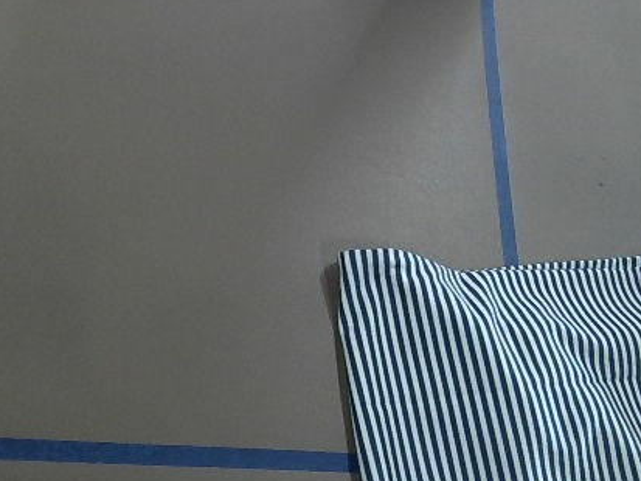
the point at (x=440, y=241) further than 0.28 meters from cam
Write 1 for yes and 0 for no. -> 1
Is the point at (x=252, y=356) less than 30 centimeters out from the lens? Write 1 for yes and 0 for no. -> 0
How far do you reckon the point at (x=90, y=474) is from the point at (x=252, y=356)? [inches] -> Somewhere around 4 inches.
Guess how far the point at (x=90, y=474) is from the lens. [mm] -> The depth is 344 millimeters.
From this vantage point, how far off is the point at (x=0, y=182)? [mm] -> Close to 385 millimeters.
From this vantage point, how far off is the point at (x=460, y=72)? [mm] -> I'd say 493 millimeters.
